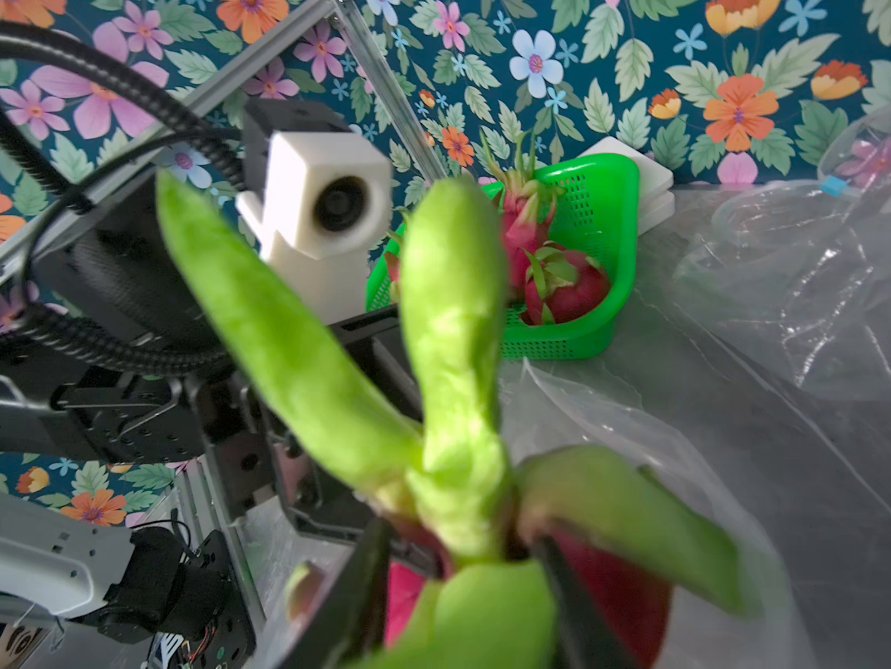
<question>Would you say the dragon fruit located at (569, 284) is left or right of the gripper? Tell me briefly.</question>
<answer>The dragon fruit located at (569, 284) lies to the gripper's right.</answer>
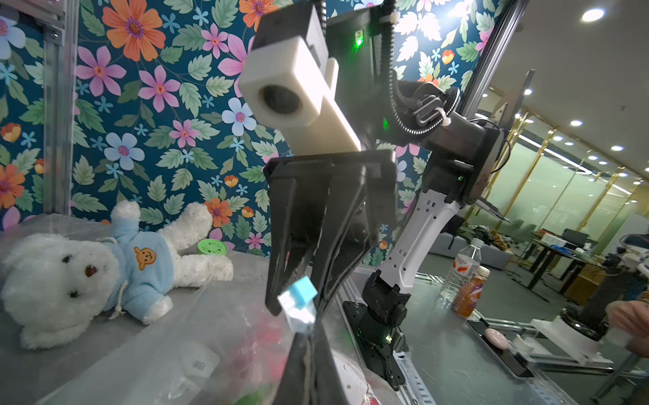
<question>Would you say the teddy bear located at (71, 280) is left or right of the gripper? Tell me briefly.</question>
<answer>The teddy bear located at (71, 280) lies to the gripper's left.</answer>
